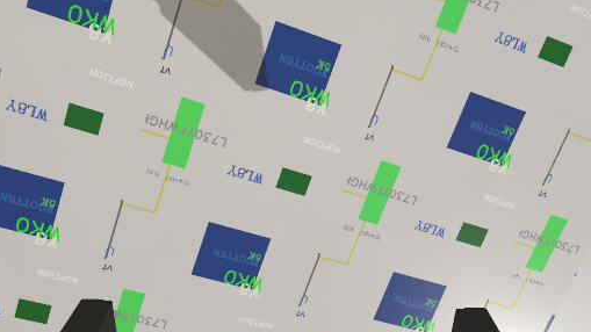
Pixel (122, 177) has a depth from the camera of 15.3 centimetres.
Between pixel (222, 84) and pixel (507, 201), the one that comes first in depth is pixel (222, 84).
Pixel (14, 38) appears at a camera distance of 13.8 centimetres.
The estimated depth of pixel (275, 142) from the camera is 15.6 centimetres.
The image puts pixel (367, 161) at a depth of 16.2 centimetres.
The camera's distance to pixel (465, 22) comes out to 15.3 centimetres.
